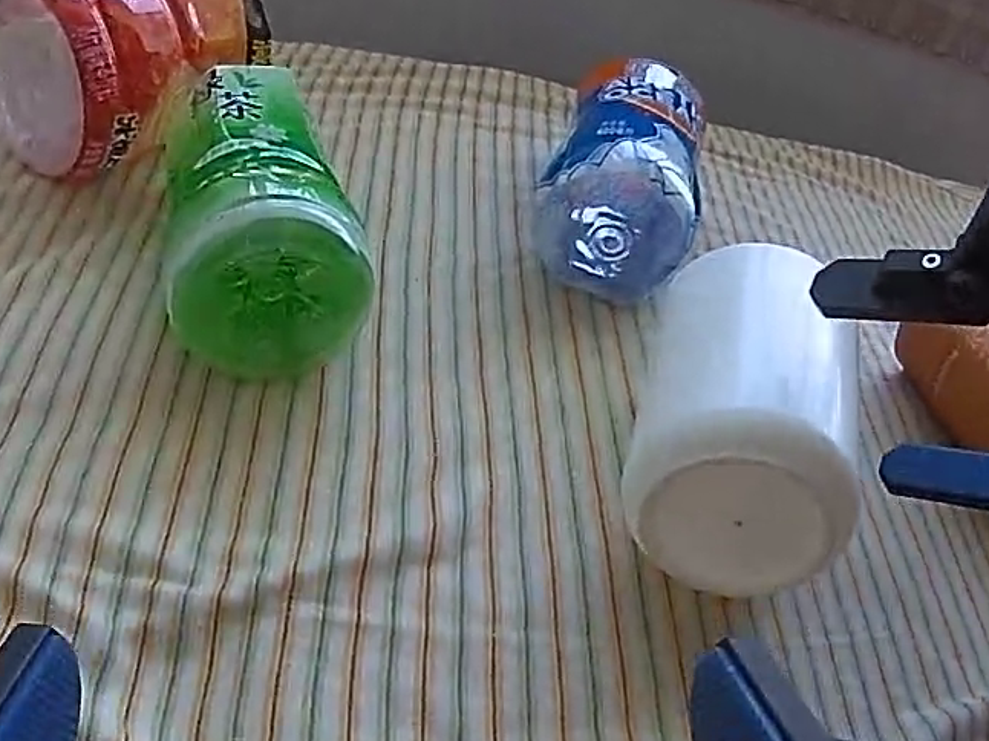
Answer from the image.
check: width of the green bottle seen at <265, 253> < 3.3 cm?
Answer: no
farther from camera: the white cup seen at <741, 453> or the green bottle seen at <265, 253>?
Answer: the green bottle
